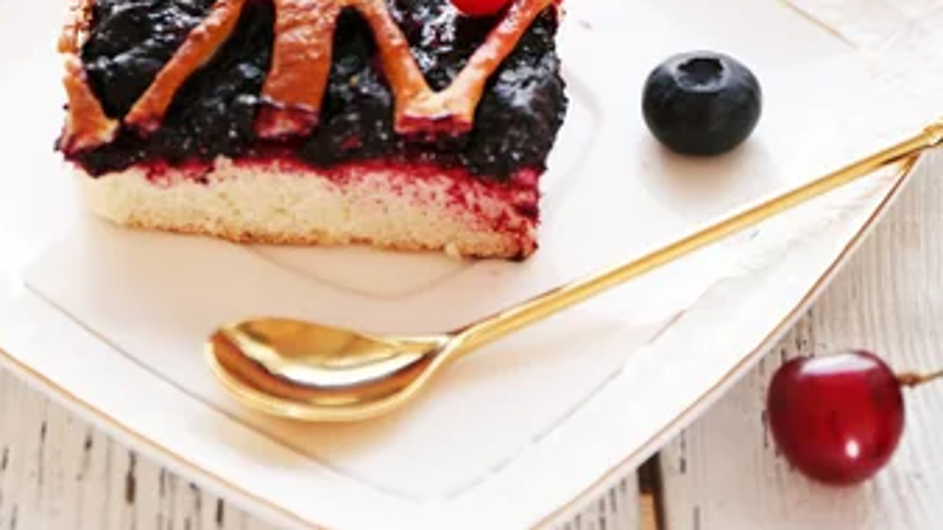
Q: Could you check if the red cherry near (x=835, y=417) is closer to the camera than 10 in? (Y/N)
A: N.
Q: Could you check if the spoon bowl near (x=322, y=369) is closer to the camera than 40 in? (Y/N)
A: Y.
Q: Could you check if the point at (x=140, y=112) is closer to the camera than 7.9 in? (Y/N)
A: N.
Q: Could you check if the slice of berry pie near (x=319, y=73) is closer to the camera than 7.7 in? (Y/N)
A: N.
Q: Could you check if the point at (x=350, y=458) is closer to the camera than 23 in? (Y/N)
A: Y.
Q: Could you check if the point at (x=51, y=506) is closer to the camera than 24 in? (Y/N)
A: Y.
